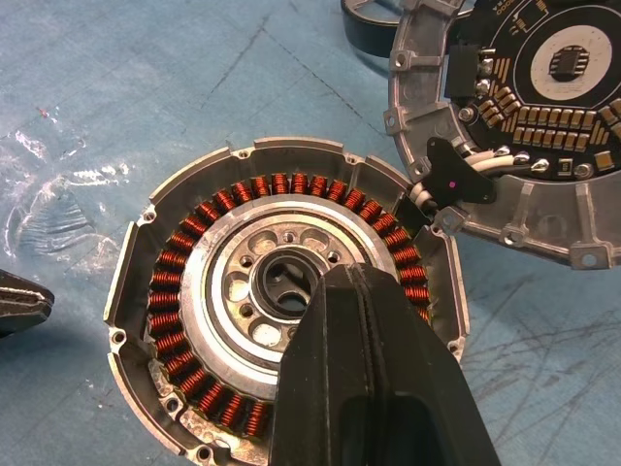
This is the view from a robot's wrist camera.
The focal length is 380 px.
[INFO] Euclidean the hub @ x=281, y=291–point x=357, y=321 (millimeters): 44
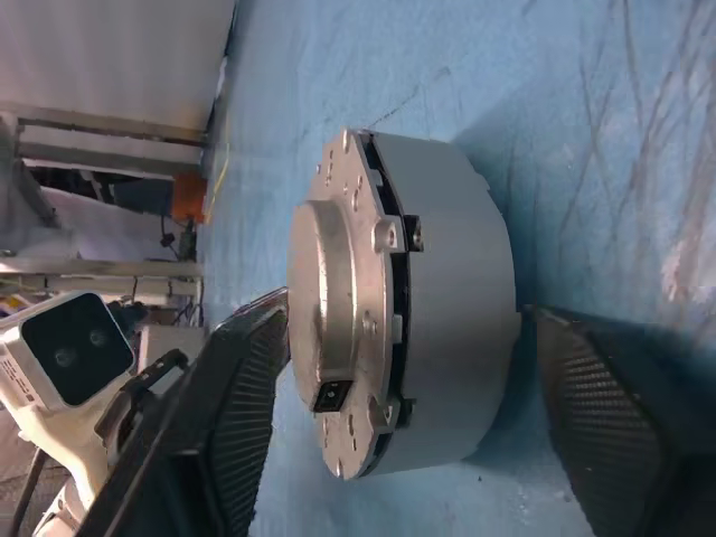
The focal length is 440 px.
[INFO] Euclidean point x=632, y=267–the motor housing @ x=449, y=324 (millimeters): 37
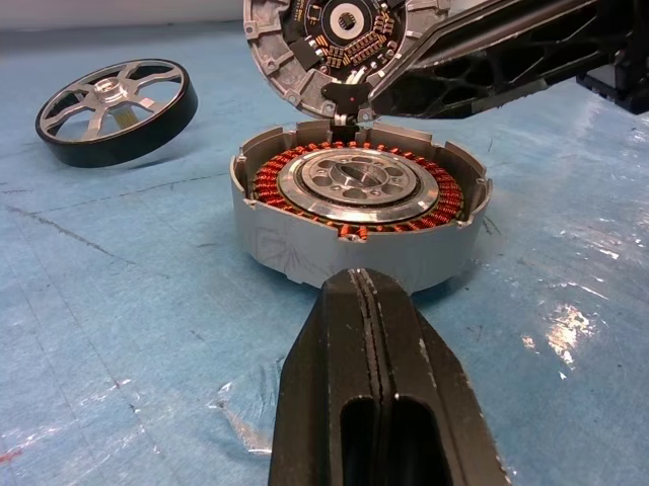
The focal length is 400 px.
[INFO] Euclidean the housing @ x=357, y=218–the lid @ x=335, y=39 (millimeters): 85
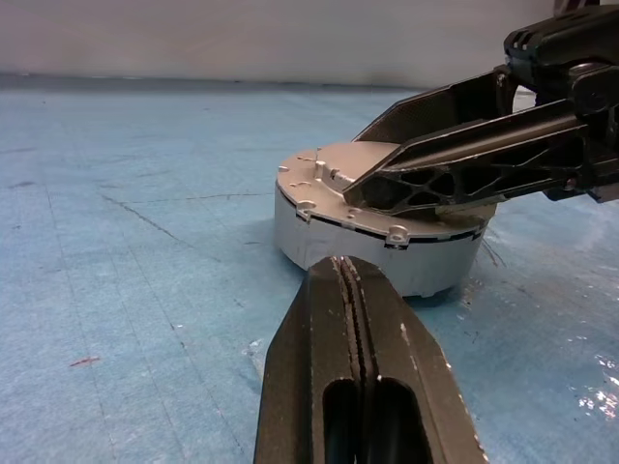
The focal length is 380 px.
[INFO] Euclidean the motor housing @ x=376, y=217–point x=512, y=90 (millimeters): 76
